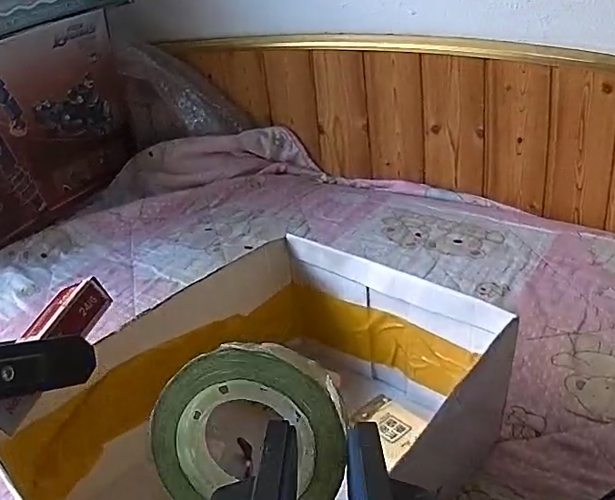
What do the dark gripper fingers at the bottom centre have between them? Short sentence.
The rim of a green roll of tape is between the fingers.
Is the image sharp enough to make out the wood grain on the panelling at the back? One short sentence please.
Yes, the grain and knots in the wood are visible, though the image is a bit soft overall.
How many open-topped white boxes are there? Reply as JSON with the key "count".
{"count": 1}
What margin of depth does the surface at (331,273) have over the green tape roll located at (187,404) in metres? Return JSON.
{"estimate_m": 0.331}
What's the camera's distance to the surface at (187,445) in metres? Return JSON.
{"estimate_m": 0.127}
